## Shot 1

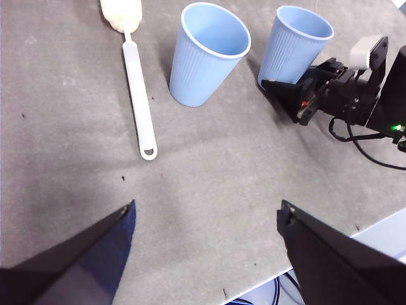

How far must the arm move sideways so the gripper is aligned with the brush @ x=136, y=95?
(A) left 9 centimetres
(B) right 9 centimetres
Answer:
A
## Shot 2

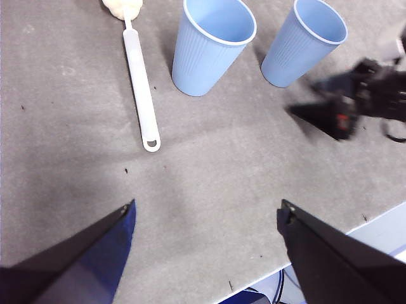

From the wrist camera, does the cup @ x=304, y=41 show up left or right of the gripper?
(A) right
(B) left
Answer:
A
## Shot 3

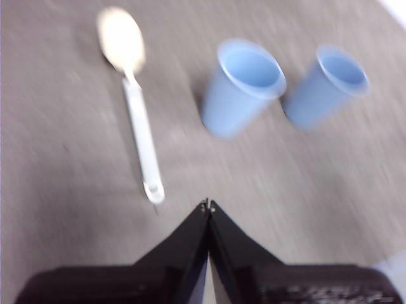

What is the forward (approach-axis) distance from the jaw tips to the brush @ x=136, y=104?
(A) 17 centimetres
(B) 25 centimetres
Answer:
B
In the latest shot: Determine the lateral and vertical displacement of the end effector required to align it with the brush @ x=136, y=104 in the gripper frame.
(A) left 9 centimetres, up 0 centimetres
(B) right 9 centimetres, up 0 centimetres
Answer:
A
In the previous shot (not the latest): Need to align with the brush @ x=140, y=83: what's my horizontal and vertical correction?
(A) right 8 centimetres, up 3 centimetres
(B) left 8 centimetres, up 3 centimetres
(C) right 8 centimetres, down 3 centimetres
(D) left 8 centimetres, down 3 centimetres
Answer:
B
